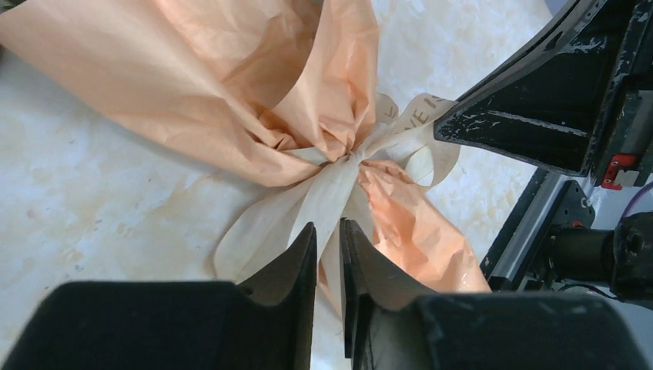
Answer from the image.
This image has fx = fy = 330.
Where along the depth axis is point [370, 252], counting from the camera?

10.3 cm

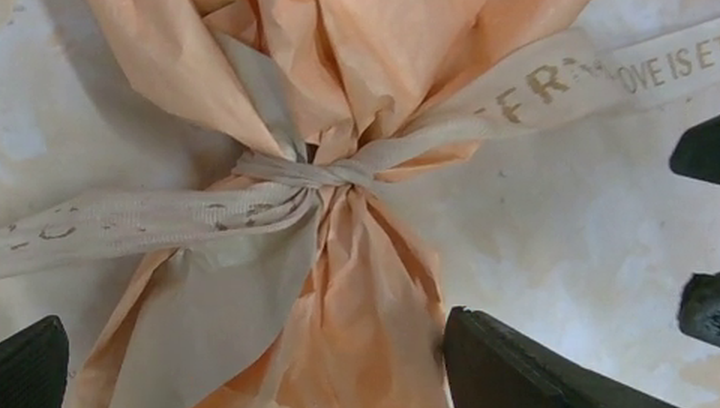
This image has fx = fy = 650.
Where along the depth axis is point [648, 29], counting from the camera?

26.2 cm

